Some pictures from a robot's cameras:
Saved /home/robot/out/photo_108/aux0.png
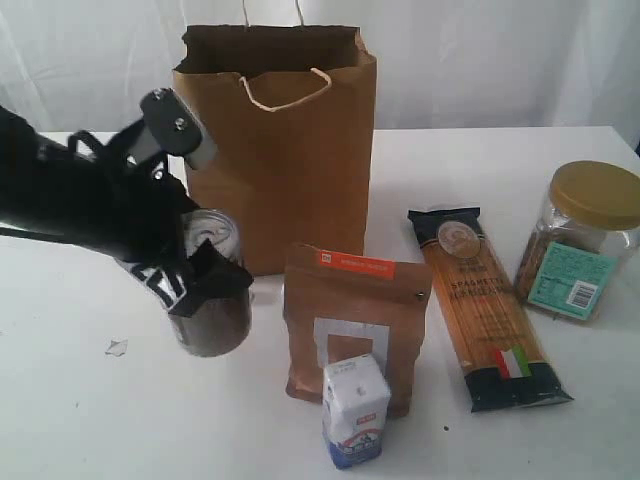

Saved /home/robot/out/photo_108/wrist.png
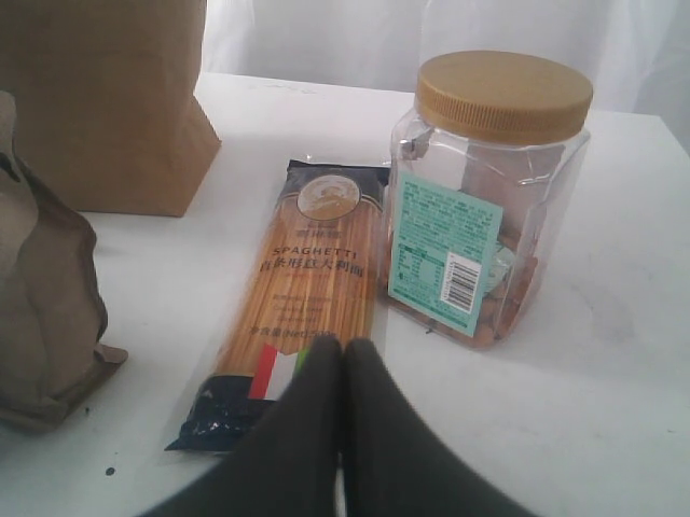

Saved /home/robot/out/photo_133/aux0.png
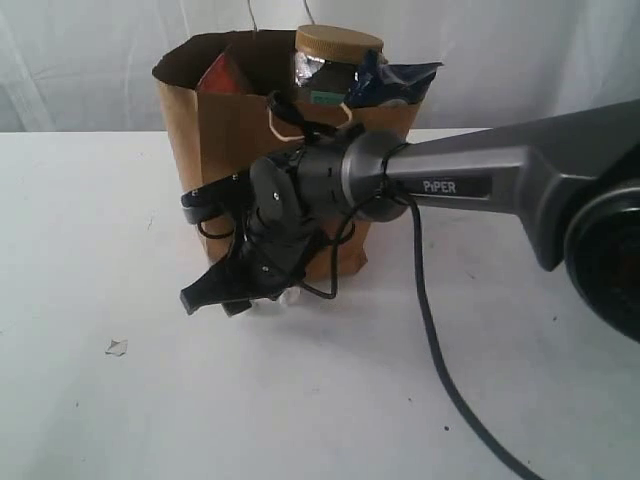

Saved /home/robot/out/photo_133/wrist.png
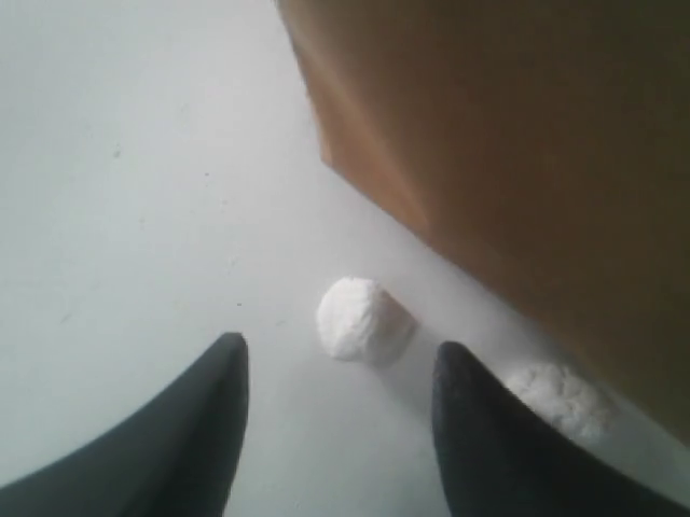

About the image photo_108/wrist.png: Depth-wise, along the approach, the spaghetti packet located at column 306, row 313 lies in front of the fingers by 19.0 centimetres.
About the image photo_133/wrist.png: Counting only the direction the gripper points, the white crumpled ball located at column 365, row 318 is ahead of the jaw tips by 1.0 centimetres.
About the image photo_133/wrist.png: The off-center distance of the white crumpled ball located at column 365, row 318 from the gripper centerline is 0.6 centimetres to the right.
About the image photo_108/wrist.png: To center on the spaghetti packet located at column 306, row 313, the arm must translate left.
